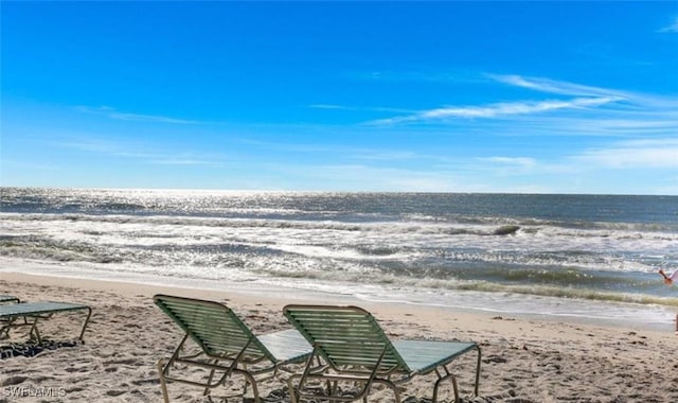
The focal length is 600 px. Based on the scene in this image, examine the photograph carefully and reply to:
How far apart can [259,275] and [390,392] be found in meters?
10.6

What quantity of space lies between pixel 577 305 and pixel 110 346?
8.38 metres

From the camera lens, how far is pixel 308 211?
62062 millimetres

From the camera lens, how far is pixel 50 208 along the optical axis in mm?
62531

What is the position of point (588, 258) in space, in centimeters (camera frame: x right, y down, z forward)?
(812, 185, 1966)

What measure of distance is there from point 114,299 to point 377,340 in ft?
24.6

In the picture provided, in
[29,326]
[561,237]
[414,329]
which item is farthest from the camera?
[561,237]

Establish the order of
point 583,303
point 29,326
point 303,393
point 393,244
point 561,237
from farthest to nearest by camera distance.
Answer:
point 561,237, point 393,244, point 583,303, point 29,326, point 303,393

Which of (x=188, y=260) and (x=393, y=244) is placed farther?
(x=393, y=244)

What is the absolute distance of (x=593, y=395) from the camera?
470 cm

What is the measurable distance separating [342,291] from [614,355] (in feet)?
21.3

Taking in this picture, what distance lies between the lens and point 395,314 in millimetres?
9406

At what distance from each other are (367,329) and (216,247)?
1935 cm

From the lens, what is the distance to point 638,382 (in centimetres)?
509

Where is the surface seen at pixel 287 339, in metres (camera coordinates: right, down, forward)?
(-0.39, 1.06, 4.61)

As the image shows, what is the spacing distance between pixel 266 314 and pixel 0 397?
4.58m

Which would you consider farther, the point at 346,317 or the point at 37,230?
the point at 37,230

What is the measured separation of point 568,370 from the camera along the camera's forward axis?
214 inches

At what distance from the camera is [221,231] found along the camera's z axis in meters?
31.3

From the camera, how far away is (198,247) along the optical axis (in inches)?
865

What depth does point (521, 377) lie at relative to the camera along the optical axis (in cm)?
516

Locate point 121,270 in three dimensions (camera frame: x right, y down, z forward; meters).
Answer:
(-5.56, 1.77, 15.41)

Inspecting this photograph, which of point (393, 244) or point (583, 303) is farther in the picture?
point (393, 244)
